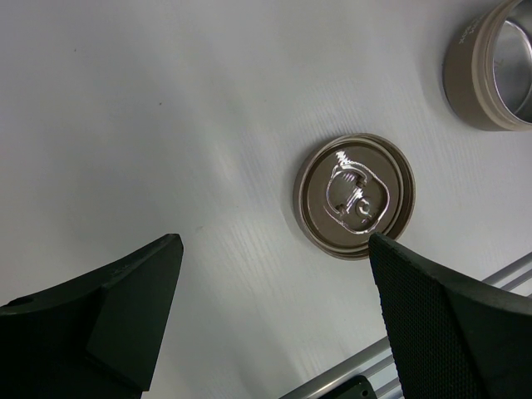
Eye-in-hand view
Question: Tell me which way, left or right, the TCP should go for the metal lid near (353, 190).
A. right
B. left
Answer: A. right

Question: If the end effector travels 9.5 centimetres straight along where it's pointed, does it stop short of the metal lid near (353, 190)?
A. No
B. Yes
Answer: B. Yes

